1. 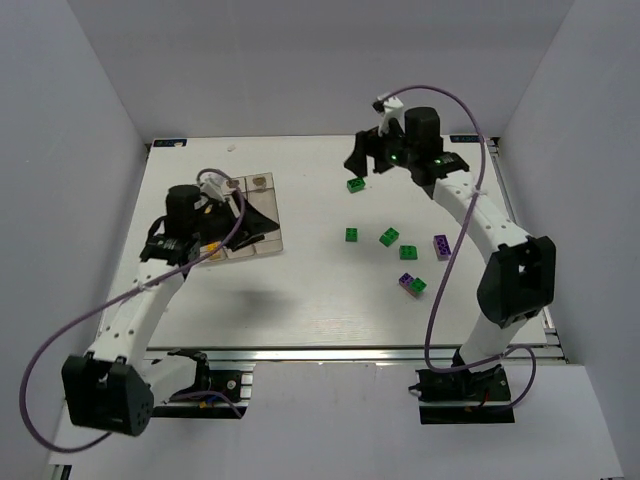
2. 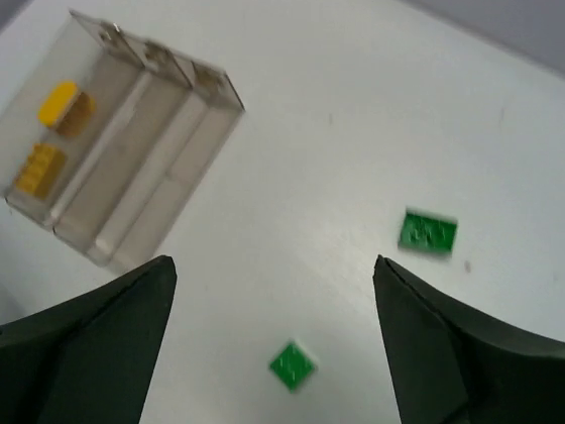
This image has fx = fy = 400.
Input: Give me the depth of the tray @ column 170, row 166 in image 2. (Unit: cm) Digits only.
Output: 46.5
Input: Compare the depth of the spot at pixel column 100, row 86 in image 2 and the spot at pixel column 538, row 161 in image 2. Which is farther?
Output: spot at pixel column 100, row 86 in image 2
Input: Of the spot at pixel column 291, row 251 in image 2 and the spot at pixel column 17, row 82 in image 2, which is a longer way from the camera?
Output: spot at pixel column 17, row 82 in image 2
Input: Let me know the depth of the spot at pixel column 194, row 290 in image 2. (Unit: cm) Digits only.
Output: 41.3
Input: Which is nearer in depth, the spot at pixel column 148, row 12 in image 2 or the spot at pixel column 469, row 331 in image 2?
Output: spot at pixel column 469, row 331 in image 2
